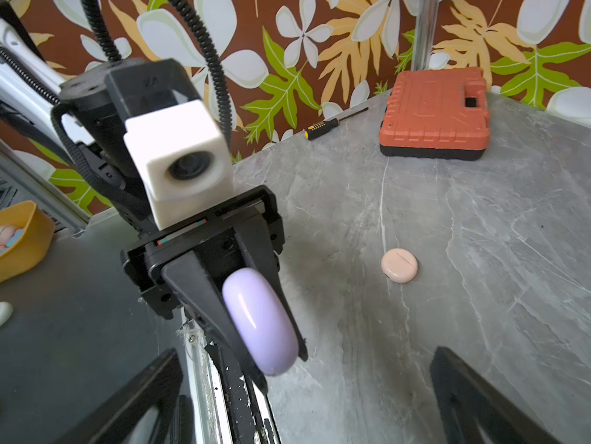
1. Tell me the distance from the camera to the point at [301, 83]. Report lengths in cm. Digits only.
65.9
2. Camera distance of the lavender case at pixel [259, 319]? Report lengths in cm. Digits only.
11.2
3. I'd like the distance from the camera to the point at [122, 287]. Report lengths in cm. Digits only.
46.3
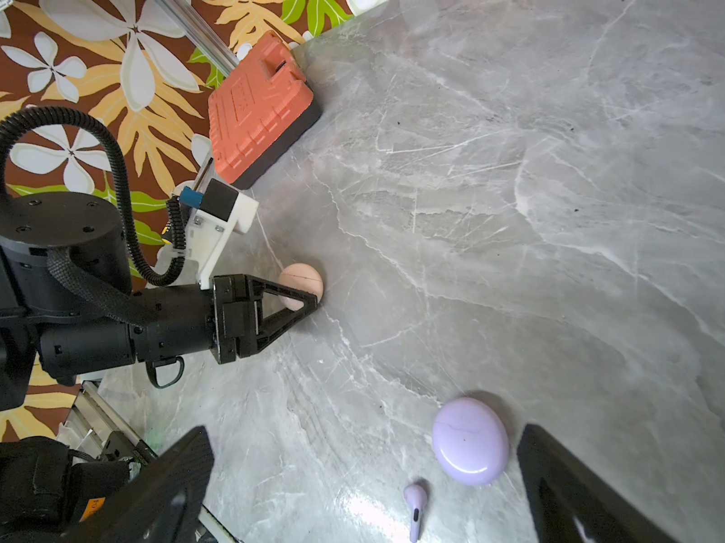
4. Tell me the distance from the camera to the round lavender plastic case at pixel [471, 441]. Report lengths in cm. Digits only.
19.9
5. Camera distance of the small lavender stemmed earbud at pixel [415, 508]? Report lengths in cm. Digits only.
20.9
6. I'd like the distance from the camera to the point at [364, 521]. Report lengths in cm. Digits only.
23.5
